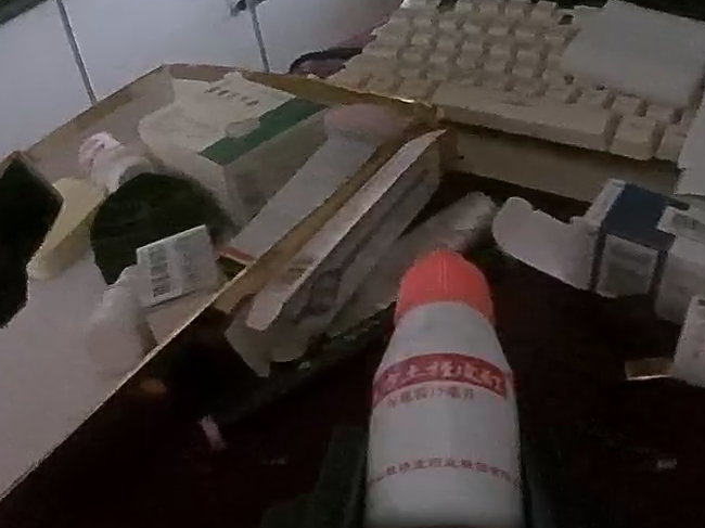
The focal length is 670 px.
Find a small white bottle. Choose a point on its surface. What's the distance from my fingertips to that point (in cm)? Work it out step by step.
Where the fingertips would meet: pixel (446, 461), depth ~ 12.9 cm
Small white bottle: pixel (441, 440), depth ~ 10.4 cm
Ahead = object depth - fingertip depth = 10.4 - 12.9 = -2.5 cm
Right of the fingertips ~ -0.1 cm
Down from the fingertips ~ -1.1 cm
Distance = sqrt(ahead**2 + right**2 + down**2) = sqrt((-2.5)**2 + (-0.1)**2 + (-1.1)**2) = 2.7 cm
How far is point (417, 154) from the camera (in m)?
0.29
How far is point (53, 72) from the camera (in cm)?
91.5
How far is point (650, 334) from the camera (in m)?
0.24
